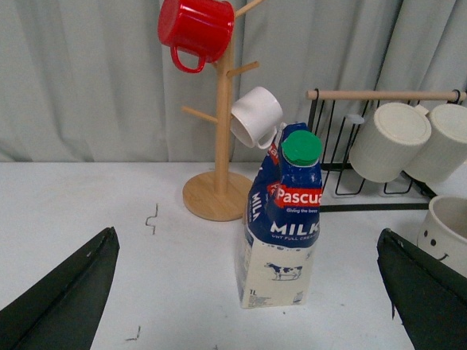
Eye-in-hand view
After a 90-degree counterclockwise rotation of the image, is the milk positioned above or below the cup?
below
Would a leftward swipe starting at the milk, as seen by the camera, head toward the cup?
no
